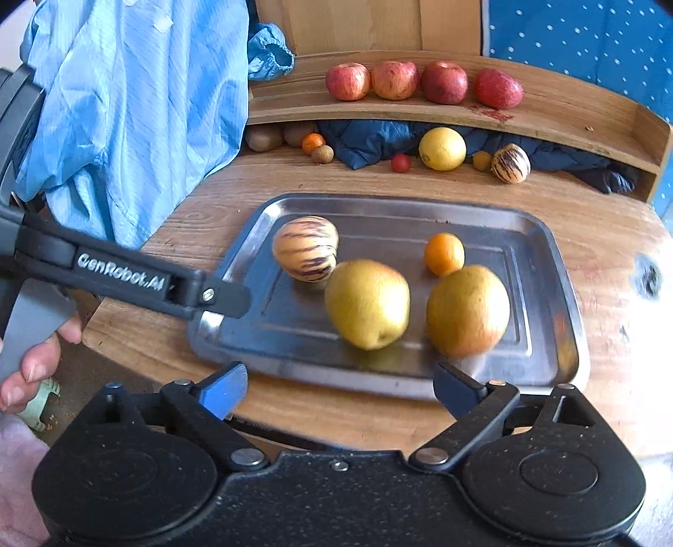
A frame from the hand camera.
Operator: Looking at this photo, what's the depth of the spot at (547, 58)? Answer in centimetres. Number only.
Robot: 28.6
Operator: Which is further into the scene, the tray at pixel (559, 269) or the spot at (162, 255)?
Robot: spot at (162, 255)
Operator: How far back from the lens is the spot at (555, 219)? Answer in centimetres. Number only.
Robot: 28.1
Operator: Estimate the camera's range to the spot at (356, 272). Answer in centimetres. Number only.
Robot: 19.5
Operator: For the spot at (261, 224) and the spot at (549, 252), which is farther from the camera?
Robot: spot at (261, 224)
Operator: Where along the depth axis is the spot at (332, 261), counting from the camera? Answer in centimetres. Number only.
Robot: 23.8
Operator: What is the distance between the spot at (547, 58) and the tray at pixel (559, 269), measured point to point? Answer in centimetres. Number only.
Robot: 34.6
